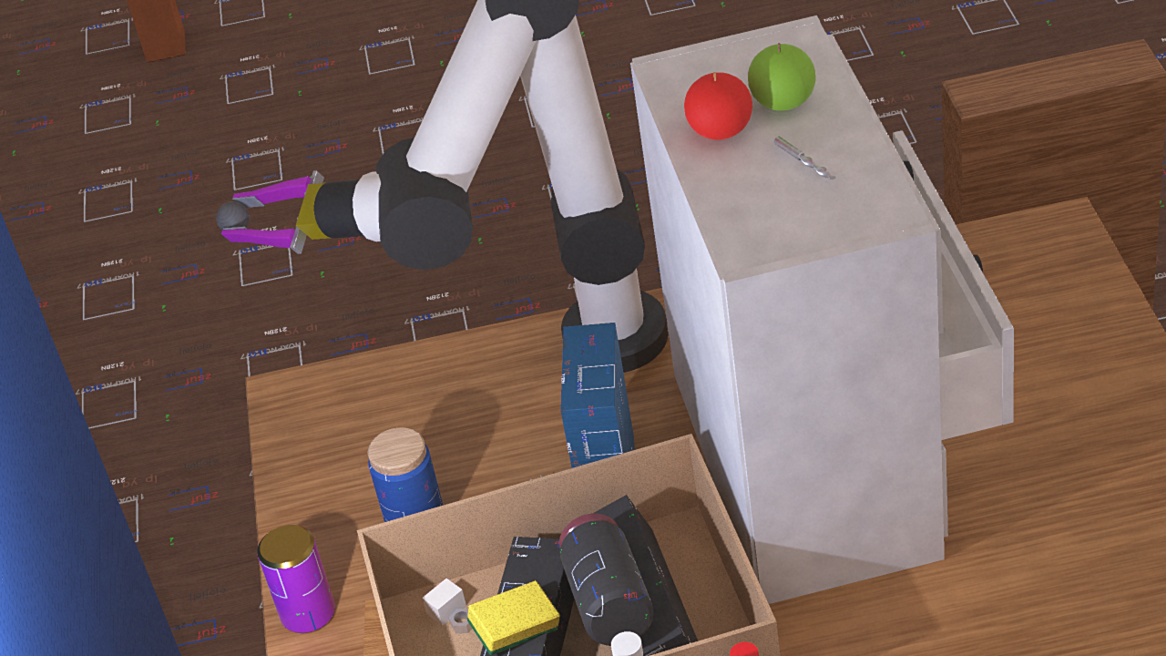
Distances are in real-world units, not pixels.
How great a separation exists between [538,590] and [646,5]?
2867 mm

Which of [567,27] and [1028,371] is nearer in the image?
[567,27]

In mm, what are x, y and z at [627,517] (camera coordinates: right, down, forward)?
(50, 214, 2400)

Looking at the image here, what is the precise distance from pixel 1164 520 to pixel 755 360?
0.586 m

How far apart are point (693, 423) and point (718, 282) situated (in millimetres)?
540

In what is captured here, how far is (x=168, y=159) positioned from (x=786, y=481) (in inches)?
110.93

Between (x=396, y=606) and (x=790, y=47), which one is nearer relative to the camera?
(x=790, y=47)

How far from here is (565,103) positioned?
2.458 metres

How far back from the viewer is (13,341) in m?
2.501

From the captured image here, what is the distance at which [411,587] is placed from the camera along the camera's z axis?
2.479 meters

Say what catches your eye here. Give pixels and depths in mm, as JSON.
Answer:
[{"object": "can", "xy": [296, 579], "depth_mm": 2395}, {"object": "jar", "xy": [403, 474], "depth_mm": 2462}]

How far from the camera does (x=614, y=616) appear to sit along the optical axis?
7.307 feet

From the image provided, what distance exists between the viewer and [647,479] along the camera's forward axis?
2469 millimetres

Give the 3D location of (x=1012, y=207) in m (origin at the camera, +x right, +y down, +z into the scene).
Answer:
(0.652, -0.183, 3.214)

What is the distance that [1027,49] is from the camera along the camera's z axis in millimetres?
4668

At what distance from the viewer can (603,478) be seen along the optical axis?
2449 millimetres

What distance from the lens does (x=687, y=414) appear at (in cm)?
264.5

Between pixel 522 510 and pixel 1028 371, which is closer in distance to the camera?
pixel 522 510
